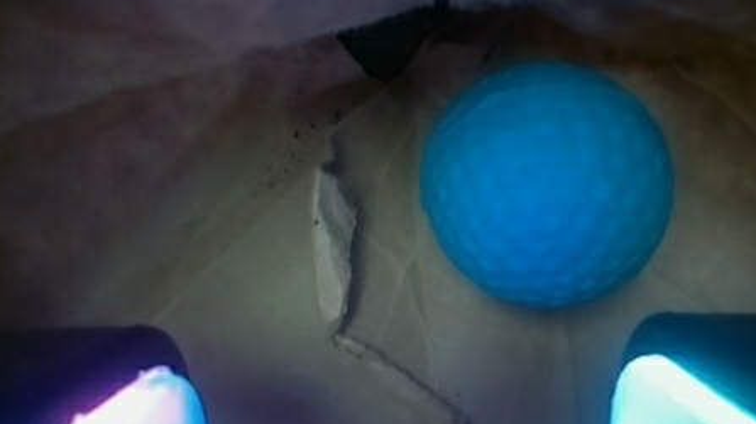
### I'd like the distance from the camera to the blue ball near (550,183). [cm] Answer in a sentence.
Measured from the camera, the blue ball near (550,183) is 7.8 centimeters away.

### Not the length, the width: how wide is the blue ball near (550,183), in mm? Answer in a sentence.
The real-world width of the blue ball near (550,183) is close to 38 millimeters.

